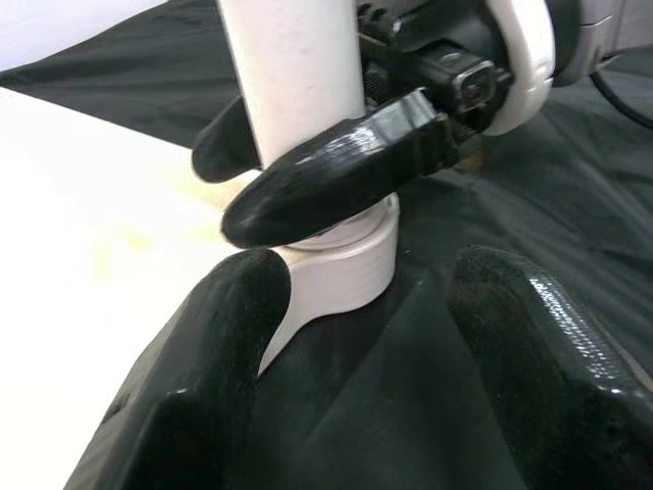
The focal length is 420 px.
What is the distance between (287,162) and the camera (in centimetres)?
9.8

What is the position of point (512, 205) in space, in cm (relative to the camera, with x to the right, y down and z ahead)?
(7.9, -1.6, 18.0)

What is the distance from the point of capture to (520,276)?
0.076 metres

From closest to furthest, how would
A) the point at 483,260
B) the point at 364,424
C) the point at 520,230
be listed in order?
the point at 483,260 → the point at 364,424 → the point at 520,230

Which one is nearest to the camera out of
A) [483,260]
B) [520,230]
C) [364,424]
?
[483,260]

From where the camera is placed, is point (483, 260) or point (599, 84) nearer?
point (483, 260)

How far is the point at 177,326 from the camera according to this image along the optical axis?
0.069 metres

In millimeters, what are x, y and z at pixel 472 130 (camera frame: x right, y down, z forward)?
(39, -31, 114)

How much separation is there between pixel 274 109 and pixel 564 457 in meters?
0.089

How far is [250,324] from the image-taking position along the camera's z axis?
0.248 feet

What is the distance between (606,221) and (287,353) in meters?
0.137

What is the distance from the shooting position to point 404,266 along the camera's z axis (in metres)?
0.163

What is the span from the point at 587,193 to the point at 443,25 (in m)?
0.110

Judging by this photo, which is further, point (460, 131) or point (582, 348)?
point (460, 131)

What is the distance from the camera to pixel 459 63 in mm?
111

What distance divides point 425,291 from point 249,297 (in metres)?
0.093

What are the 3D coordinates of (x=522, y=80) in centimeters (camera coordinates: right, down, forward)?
(5.2, -4.4, 11.1)

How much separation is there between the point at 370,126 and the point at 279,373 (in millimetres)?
86

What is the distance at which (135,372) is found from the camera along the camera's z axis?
0.064 meters

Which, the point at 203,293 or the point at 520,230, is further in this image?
the point at 520,230

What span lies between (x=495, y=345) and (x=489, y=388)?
14mm

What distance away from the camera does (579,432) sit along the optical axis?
0.060 metres

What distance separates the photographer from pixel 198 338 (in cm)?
6.1
